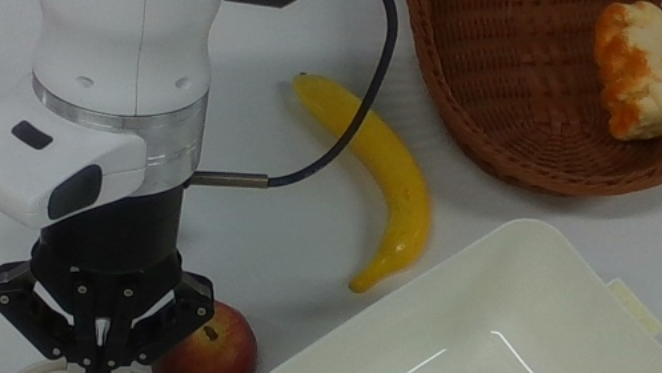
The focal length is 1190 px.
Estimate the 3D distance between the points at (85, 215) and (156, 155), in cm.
5.3
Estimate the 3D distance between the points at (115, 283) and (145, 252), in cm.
4.7
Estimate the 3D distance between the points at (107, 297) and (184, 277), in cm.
4.5
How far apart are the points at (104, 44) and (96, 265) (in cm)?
12.9
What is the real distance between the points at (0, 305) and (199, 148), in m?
0.15
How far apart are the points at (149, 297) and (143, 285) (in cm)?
1.0
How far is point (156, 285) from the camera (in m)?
0.66
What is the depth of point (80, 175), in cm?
54.7
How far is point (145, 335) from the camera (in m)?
0.70
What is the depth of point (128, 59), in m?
0.54
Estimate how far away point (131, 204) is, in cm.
59.6
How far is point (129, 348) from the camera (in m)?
0.69
